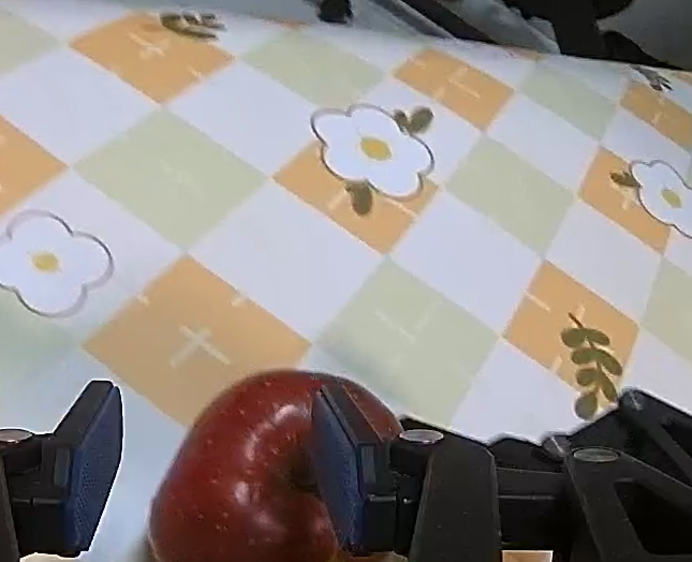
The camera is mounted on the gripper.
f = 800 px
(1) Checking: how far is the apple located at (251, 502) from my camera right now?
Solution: It's about 0.17 m away.
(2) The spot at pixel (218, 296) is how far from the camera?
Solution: Close to 0.27 m.
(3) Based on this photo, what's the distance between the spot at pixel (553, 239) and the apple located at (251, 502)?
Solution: About 0.23 m, straight-line.
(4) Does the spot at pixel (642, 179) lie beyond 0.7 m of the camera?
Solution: nope
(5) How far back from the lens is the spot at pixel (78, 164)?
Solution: 0.28 m from the camera.
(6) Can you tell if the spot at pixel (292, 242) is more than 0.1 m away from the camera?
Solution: yep
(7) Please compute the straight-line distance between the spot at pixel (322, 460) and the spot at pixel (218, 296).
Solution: About 0.14 m, straight-line.
